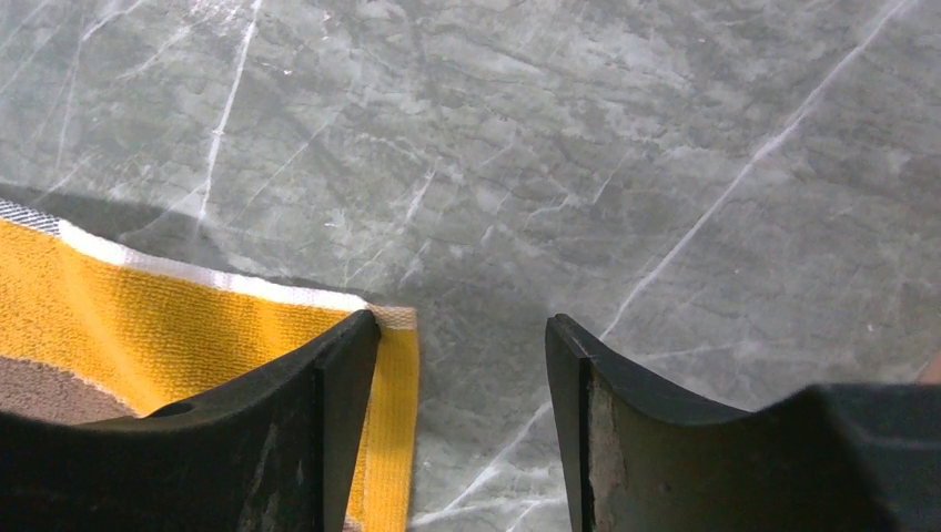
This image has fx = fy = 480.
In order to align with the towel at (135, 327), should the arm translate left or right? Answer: Left, judging by the image.
